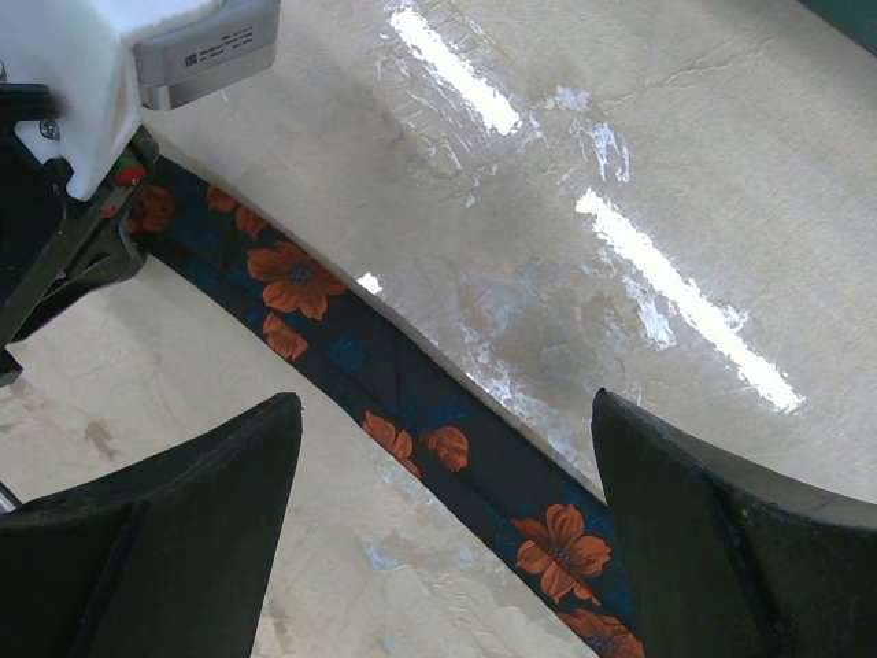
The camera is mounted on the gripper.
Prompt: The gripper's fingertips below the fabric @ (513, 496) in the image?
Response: No.

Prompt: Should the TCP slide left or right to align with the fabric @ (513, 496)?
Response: It's right for the fabric @ (513, 496).

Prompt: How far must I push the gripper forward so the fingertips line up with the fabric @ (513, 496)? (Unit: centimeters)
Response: Estimated 1.4 cm.

